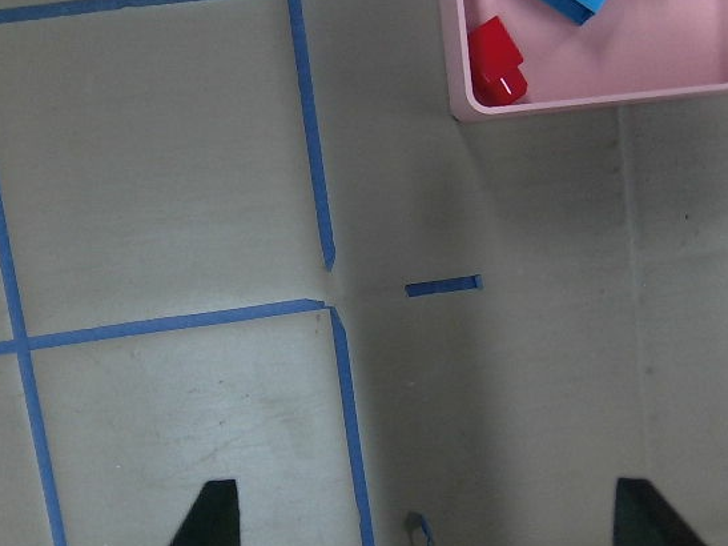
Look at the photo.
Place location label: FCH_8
Input: What's the camera's distance to the red block at column 498, row 64?
Output: approximately 17.3 inches
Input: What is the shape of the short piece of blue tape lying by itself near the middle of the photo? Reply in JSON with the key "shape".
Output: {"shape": "thin rectangular strip"}
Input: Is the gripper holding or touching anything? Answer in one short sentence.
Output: No, the gripper's fingers are apart with nothing between them.
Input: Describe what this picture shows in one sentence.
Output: A view down at a grey surface marked with lines of blue tape, with part of a pink bin containing red and blue objects at the top right and two dark gripper fingers at the bottom edge.
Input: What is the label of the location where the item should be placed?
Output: FCH_8
